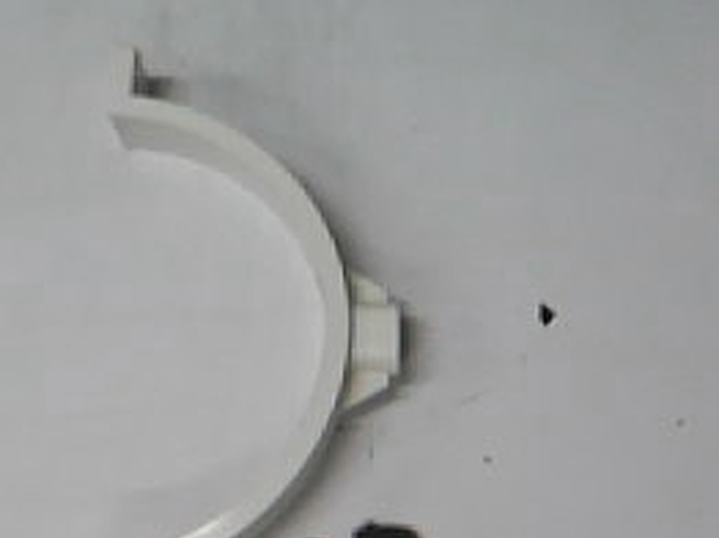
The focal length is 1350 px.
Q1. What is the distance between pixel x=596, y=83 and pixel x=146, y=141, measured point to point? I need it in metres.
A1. ~0.119 m

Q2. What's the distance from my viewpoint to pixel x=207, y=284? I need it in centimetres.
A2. ~34.1 cm

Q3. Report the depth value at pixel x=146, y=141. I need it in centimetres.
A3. ~34.9 cm

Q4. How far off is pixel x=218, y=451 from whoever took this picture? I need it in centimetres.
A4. ~32.7 cm

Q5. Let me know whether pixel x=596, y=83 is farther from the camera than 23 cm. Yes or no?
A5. Yes

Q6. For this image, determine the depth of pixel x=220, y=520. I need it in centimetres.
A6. ~30.5 cm

